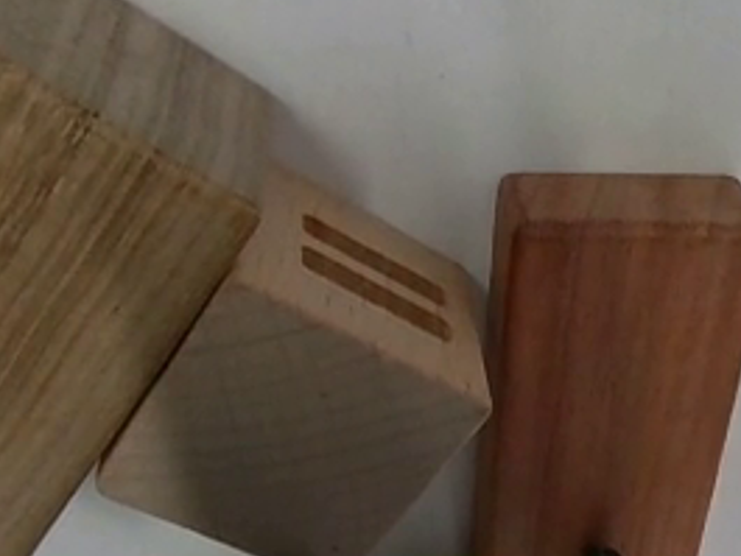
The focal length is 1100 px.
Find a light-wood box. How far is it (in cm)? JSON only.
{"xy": [322, 386], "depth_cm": 10.4}
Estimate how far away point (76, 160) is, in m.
0.090
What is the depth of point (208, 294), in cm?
9.9
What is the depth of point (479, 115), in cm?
12.2
